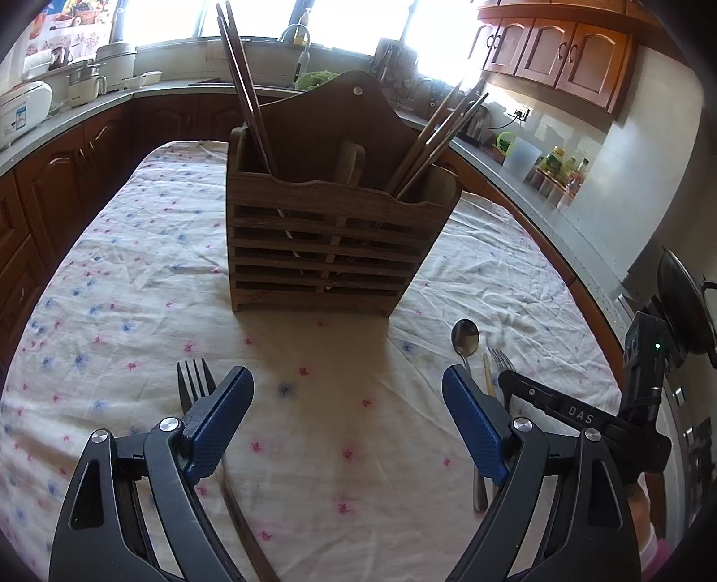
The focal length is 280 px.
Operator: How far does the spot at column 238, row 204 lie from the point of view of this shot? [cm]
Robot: 14.5 cm
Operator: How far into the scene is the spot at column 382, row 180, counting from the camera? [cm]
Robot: 20.4 cm
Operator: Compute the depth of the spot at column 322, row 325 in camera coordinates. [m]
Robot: 0.223 m
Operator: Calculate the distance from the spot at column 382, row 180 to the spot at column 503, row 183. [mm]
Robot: 701 mm
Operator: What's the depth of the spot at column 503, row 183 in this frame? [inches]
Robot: 27.0 in
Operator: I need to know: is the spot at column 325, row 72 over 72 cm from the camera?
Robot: Yes
